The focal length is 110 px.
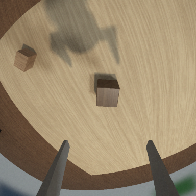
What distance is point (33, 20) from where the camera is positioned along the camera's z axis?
17.5 centimetres

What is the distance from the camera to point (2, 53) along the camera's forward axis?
0.211 meters

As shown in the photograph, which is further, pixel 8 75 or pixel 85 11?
pixel 8 75

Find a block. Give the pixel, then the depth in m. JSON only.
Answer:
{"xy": [107, 93], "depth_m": 0.214}

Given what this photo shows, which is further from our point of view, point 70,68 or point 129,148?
point 129,148

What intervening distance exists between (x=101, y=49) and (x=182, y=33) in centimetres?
20.4

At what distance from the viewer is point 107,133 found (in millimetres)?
341

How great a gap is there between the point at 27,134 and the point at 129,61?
194.9 cm

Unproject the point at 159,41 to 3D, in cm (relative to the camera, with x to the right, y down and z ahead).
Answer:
(13.3, -12.8, 19.1)

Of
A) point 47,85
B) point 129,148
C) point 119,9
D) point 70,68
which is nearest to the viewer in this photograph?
point 119,9

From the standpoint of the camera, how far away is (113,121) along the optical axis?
0.312 meters

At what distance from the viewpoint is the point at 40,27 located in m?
0.186

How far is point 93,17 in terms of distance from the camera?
0.177 metres

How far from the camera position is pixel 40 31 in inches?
7.48

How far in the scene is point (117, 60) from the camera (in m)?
0.223

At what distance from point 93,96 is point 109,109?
58mm

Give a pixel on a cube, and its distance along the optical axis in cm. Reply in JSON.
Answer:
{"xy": [24, 59], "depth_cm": 18.8}

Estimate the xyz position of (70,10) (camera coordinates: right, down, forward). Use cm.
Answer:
(-6.3, -18.1, 16.8)

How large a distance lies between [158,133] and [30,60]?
456 mm
